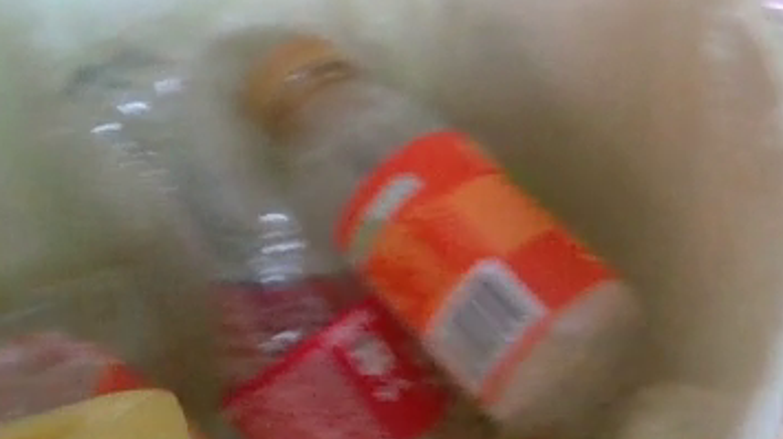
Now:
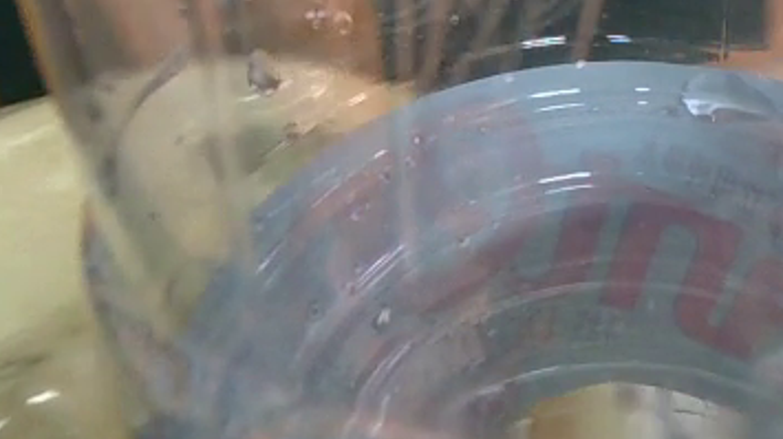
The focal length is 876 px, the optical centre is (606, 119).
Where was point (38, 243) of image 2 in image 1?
out of view
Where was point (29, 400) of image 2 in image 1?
[117, 102]
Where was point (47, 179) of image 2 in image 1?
out of view
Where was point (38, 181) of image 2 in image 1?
out of view
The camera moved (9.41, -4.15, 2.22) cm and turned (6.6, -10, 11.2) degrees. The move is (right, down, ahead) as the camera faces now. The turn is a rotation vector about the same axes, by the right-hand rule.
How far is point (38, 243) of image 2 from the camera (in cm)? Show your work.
Match in image 1: out of view, so can't triangulate
Depth by eye ≈ 29.1 cm
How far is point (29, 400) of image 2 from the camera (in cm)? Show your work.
Match in image 1: (117, 102)
Lens distortion: too large to triangulate
Depth by eye ≈ 31.0 cm
